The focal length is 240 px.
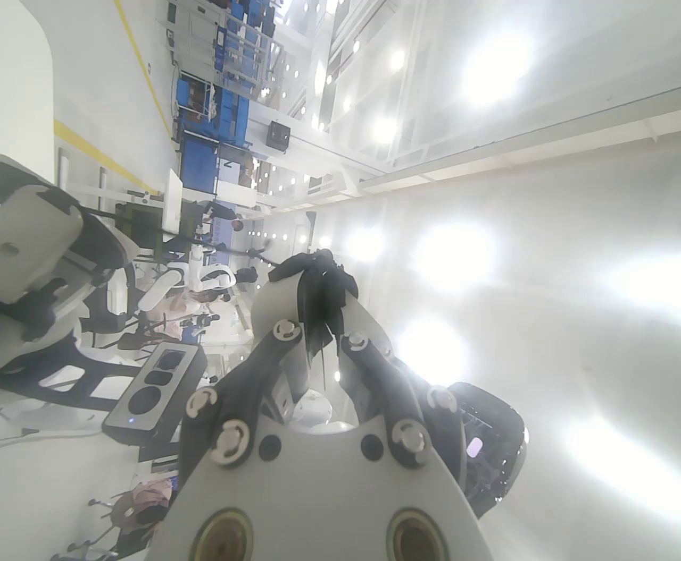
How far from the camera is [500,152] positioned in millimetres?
4546

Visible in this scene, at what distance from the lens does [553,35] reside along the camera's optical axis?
400.1 centimetres

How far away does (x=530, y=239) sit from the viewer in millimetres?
4326

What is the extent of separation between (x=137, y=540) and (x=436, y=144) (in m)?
8.77

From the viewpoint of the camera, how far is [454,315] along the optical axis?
5.32 metres

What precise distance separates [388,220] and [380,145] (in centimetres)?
229.3

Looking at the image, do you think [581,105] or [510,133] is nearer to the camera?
[581,105]

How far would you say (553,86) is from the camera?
401.5 centimetres

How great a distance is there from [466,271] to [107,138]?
613.1 cm

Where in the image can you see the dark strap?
(319, 314)

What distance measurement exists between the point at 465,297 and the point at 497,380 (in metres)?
1.68

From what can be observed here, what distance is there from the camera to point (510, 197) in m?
4.76

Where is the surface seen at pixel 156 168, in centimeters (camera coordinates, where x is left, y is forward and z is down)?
(304.0, 420.5, -196.3)

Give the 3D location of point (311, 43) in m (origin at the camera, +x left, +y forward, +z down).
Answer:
(0.463, 6.852, -6.811)

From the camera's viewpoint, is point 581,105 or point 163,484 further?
point 581,105

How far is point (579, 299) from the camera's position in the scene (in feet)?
11.81

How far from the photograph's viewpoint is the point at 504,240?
15.444ft

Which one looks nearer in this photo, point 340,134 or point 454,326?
point 454,326
